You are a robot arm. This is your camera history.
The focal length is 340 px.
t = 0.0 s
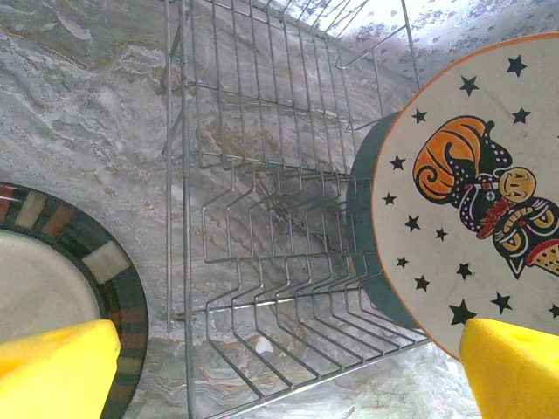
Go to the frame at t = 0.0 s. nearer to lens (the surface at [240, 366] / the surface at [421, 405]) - The surface at [240, 366]
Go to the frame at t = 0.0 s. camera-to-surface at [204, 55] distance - 15.5 inches
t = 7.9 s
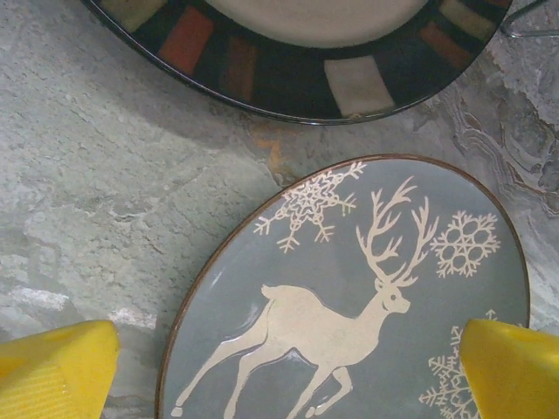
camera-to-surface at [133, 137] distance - 5.4 inches
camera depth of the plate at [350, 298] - 6.8 inches
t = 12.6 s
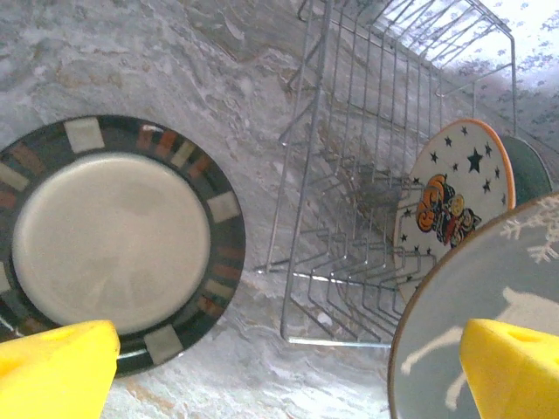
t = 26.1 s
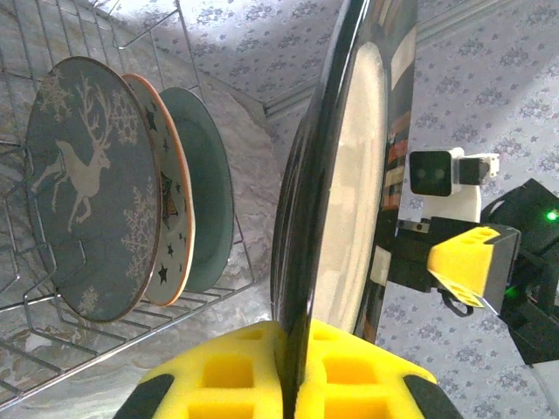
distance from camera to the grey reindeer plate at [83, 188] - 11.8 inches
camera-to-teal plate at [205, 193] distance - 12.5 inches
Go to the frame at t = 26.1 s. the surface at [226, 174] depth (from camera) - 12.0 inches
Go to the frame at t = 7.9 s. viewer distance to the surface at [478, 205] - 7.2 inches
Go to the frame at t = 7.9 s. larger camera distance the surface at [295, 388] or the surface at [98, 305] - The surface at [295, 388]
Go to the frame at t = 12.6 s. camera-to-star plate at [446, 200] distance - 15.1 inches
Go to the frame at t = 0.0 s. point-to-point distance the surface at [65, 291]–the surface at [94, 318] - 1.2 inches
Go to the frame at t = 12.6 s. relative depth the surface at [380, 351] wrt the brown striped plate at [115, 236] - 5.2 inches
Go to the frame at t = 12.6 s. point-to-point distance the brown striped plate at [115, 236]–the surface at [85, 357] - 9.9 inches
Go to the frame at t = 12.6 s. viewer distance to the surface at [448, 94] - 23.3 inches
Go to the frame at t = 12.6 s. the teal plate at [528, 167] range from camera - 12.8 inches
